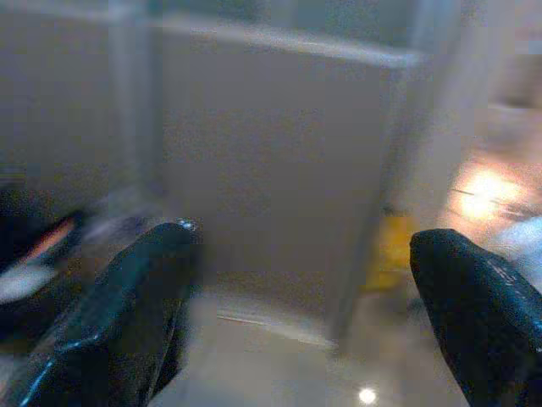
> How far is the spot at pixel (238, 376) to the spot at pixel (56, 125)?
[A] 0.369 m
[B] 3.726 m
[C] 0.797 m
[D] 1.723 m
C
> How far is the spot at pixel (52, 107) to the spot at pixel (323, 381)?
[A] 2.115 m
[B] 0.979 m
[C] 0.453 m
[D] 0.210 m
B
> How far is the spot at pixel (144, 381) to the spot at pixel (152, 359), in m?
0.004 m.
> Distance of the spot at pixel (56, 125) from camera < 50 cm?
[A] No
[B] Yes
A
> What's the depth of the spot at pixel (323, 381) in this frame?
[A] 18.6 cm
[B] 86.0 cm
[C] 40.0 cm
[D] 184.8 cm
B
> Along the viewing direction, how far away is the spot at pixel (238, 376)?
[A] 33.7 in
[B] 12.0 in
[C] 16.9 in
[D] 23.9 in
A
